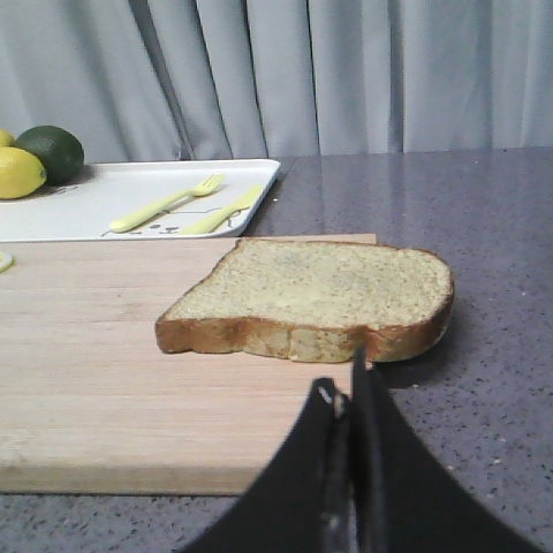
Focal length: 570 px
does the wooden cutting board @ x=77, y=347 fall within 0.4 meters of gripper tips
yep
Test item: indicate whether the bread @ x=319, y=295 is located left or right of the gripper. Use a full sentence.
To bring the tool in line with the bread @ x=319, y=295, nudge it left.
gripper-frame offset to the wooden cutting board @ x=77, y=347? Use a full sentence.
The fingertips will meet the wooden cutting board @ x=77, y=347 after a gripper-frame move of 14.0 centimeters to the left, 7.5 centimeters down and 16.4 centimeters forward.
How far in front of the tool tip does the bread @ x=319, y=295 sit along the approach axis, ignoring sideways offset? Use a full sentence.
Along the tool axis, the bread @ x=319, y=295 sits beyond the tool tip by 17.6 centimeters.
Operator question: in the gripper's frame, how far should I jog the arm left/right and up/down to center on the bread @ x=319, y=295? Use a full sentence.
Aligning the claw with the bread @ x=319, y=295 in the gripper's frame takes 1.4 centimeters to the left and 5.0 centimeters down.
